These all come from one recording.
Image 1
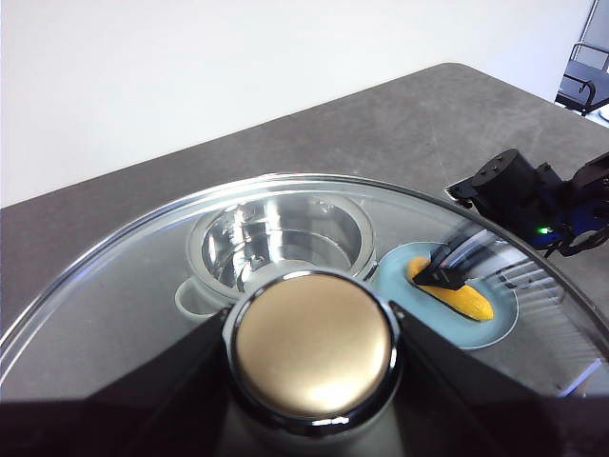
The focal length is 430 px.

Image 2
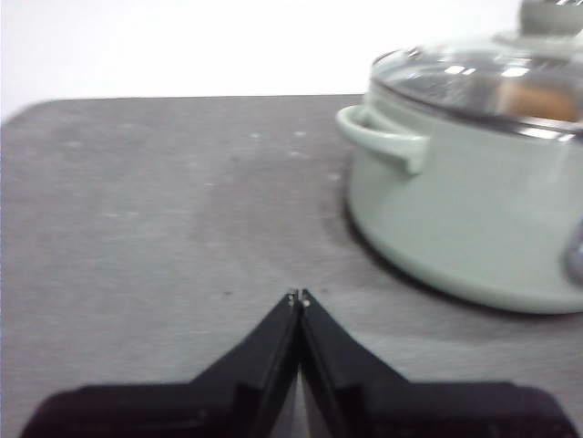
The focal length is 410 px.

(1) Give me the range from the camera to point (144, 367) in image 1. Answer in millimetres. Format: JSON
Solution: {"estimate_mm": 91}
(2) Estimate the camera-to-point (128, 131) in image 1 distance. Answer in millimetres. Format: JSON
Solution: {"estimate_mm": 847}
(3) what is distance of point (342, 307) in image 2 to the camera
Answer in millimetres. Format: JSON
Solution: {"estimate_mm": 293}
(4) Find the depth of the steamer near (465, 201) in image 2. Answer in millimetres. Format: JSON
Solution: {"estimate_mm": 248}
